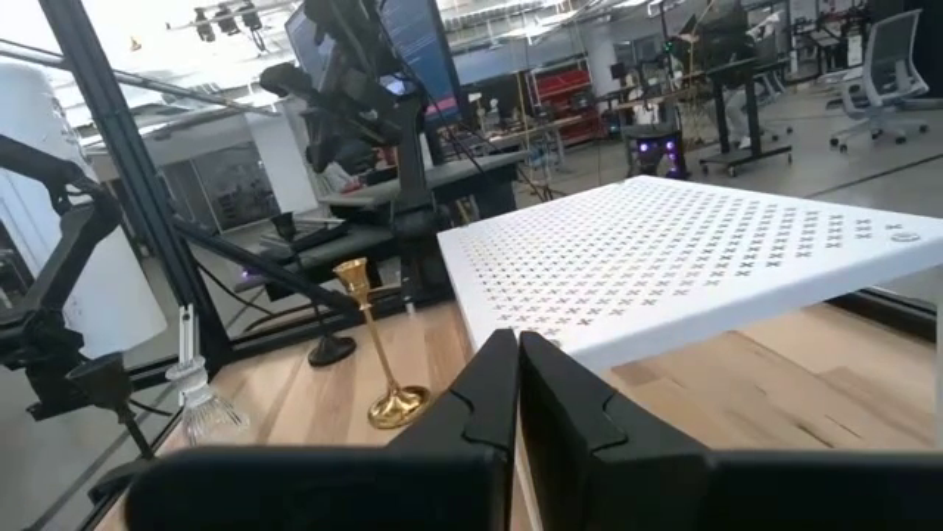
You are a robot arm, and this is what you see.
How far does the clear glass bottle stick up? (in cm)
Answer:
8.4cm
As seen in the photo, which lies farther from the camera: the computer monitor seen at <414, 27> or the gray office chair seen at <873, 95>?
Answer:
The gray office chair
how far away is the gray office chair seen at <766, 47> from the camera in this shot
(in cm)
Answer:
438.0cm
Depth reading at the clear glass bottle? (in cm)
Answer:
52.2cm
